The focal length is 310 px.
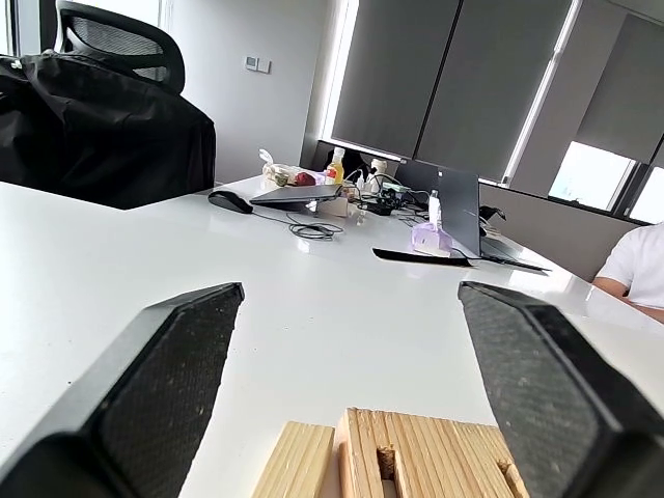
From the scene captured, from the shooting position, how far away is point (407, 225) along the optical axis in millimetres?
1101

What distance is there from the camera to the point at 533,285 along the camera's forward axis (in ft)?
2.508

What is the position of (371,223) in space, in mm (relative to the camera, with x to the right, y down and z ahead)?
(92, -144, 980)

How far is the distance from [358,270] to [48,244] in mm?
432

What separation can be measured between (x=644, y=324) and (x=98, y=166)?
4.262 feet

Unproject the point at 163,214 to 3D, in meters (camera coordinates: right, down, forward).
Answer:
(-0.335, -0.103, 0.588)

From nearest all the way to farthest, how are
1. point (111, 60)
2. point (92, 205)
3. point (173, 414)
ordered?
point (173, 414), point (92, 205), point (111, 60)

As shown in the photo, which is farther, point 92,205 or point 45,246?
point 92,205

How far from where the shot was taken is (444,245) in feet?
2.615

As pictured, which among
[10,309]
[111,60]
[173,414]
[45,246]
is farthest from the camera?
[111,60]

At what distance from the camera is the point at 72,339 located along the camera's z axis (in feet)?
0.839

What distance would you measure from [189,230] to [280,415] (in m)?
0.412

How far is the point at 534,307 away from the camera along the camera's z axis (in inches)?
2.71

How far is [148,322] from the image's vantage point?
6.6cm

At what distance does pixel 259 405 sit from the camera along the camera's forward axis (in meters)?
0.243

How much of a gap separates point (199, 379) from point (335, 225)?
0.787 metres

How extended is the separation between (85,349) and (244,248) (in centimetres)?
30.1

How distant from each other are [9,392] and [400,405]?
0.283m

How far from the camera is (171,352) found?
0.064 meters

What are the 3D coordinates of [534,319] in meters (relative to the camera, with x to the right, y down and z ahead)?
(0.040, 0.010, 0.065)

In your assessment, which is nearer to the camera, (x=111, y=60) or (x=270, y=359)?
(x=270, y=359)

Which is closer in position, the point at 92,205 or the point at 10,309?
the point at 10,309

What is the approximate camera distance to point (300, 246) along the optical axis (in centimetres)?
61.9
